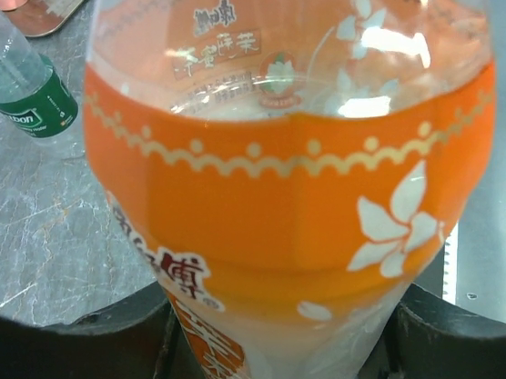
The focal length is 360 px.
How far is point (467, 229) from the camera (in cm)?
39.8
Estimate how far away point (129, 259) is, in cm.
37.5
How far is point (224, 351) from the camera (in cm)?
7.7
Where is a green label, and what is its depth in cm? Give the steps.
Position in the image: (46, 113)
Edges: (17, 126), (63, 83)
Size in pixels = √((63 − 17)² + (126 − 83)²) = 63 px
Physical size ≈ 6.0 cm
Depth = focal length × physical size / size in pixels = 360 × 6.0 / 63 = 34.3 cm
